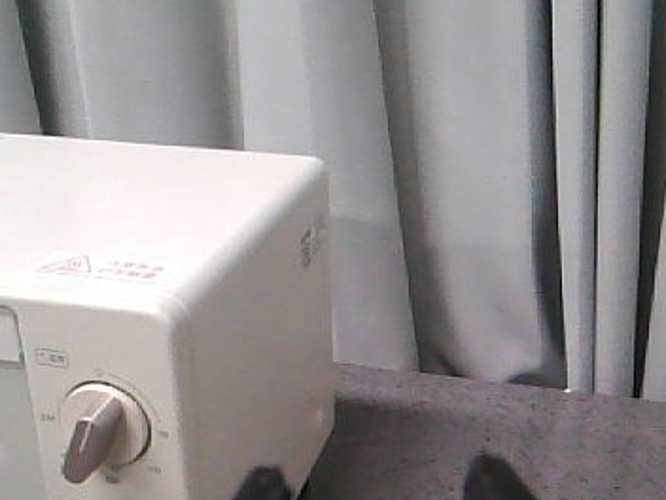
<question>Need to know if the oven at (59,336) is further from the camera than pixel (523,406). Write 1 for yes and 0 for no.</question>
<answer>0</answer>
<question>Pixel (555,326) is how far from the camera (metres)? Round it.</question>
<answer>0.69 m.</answer>
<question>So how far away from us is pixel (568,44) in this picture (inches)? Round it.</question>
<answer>24 in.</answer>
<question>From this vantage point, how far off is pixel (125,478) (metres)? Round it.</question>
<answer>0.37 m.</answer>
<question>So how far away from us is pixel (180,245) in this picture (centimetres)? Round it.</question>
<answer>40 cm.</answer>
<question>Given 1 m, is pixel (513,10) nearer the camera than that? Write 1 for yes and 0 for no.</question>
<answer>1</answer>
